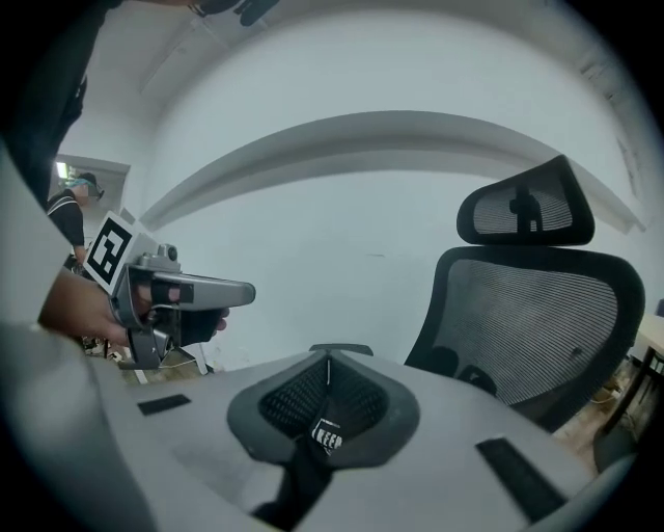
[request] depth of the surface at (326, 155)
[reply] 57.5 cm
[request] Tell me the distance from the viewpoint to the surface at (365, 182).
[reply] 55.6 cm
[request] What distance separates the surface at (339, 156) from the camera?
[reply] 56.4 cm
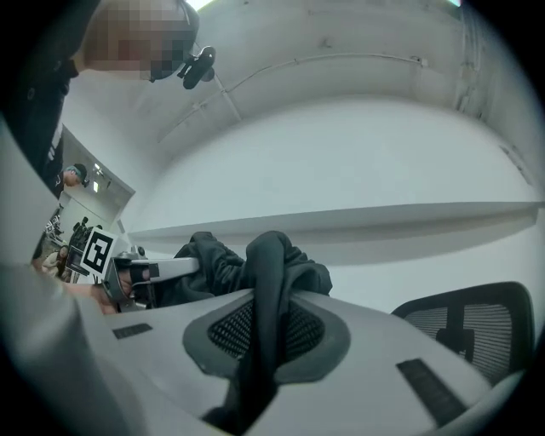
[request] depth of the surface at (188, 116)
[reply] 129.1 cm
[request] Tell me the distance from the viewpoint to the surface at (347, 121).
[reply] 64.0 cm
[request] What distance separates the surface at (268, 180) from the camera?
[reply] 55.9 cm
